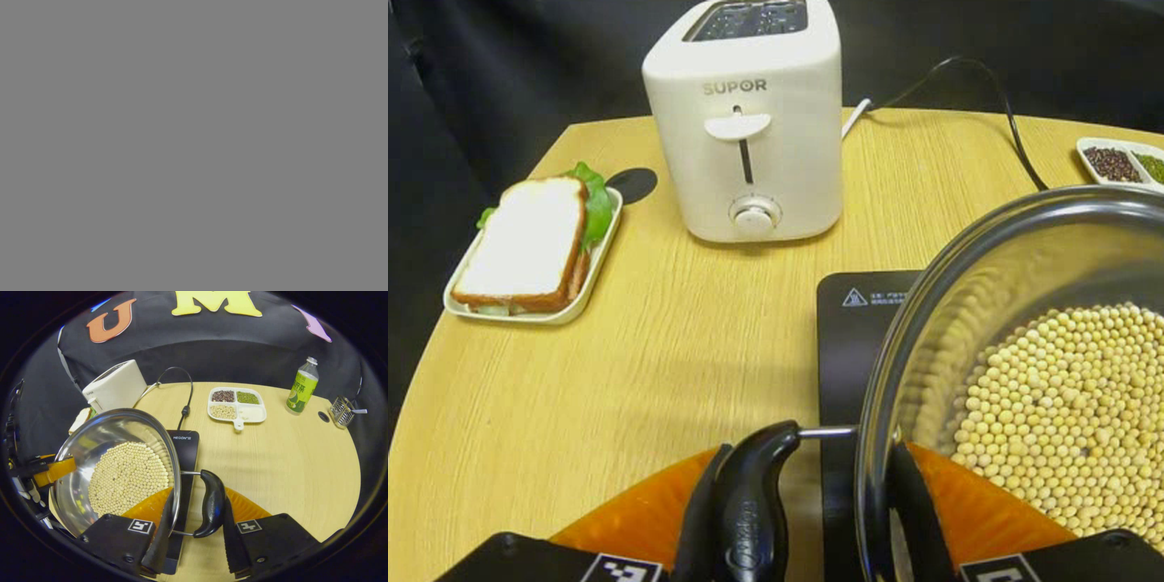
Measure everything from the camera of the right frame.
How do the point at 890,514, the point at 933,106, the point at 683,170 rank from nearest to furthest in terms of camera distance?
the point at 890,514 → the point at 683,170 → the point at 933,106

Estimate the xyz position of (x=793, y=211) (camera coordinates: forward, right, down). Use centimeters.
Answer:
(30.9, 1.2, -6.3)

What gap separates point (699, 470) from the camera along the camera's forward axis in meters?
0.129

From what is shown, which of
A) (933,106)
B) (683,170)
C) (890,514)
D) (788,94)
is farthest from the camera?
(933,106)

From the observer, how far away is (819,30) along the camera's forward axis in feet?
0.794

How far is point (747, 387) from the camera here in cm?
26.3

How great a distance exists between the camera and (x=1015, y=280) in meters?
0.180

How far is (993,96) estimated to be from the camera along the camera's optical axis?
51.9 centimetres

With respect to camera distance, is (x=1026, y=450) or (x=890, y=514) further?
(x=1026, y=450)

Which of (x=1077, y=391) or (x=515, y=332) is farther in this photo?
(x=515, y=332)

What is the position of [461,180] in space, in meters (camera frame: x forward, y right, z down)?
(0.554, -0.494, -0.181)

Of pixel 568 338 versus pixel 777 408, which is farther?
pixel 568 338

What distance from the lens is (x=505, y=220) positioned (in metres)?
0.310

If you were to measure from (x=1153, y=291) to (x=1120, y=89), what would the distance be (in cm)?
55.1

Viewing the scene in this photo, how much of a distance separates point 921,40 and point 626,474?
0.596 m

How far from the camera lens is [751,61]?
22.0 cm

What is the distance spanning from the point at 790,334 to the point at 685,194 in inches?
5.16

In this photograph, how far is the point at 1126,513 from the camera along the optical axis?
135mm

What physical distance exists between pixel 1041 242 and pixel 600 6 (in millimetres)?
564

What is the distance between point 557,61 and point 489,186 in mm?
271

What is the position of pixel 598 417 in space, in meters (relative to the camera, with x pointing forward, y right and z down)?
(0.253, -0.111, 0.088)

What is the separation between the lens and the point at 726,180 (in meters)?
0.282

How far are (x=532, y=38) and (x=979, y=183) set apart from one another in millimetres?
587
